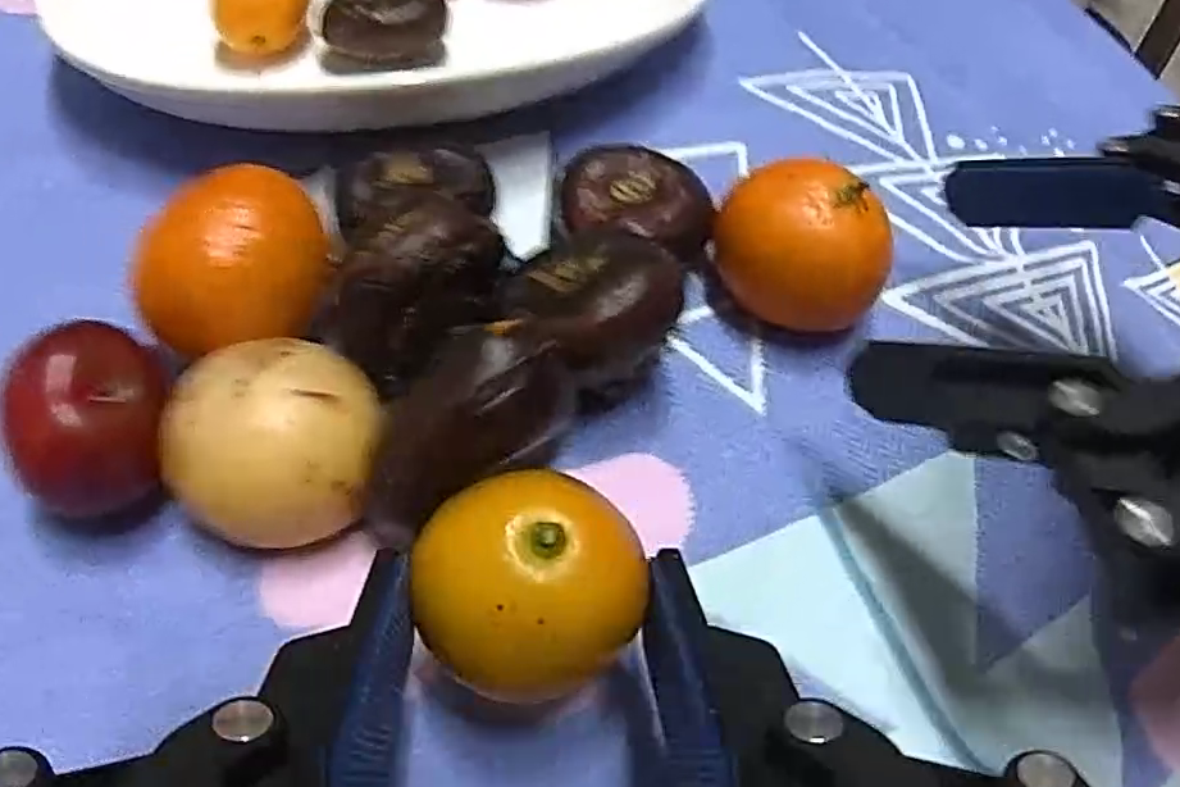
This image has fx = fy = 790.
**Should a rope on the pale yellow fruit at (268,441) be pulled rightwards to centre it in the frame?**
yes

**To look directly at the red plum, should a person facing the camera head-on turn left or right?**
right

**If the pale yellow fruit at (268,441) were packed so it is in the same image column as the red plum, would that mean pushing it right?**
no

